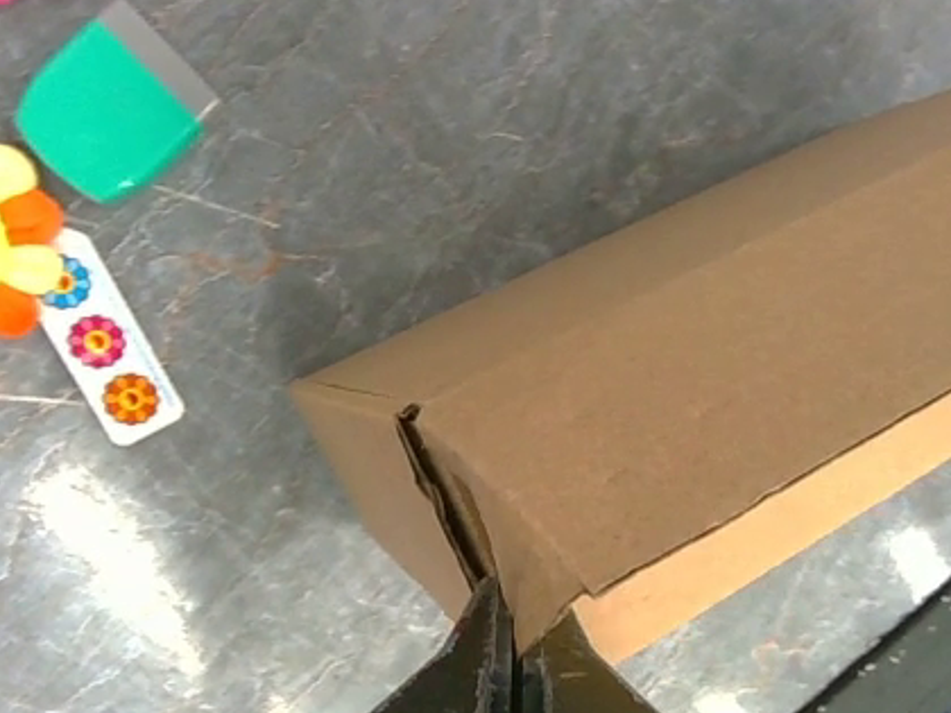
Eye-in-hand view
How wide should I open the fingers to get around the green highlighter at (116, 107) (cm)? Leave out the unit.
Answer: 5.1
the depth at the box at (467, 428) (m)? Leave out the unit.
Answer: 0.137
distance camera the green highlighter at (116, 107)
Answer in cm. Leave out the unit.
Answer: 26.9
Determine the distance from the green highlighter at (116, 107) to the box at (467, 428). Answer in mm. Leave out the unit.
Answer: 206
